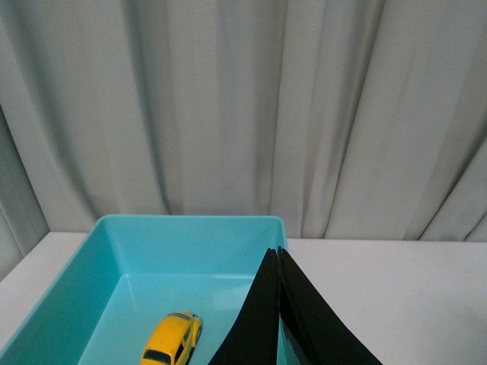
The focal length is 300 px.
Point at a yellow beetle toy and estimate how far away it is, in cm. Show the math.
Position in the image: (171, 339)
Edges: (152, 332), (193, 351)
Apparent size = sqrt((193 - 152)**2 + (351 - 332)**2) = 45 px
True size ~ 5.0 cm
Distance from the camera = focal length * true size / apparent size = 300 * 5.0 / 45 = 33.3 cm
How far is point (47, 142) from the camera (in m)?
0.415
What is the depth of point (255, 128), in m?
0.418
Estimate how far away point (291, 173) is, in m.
0.435
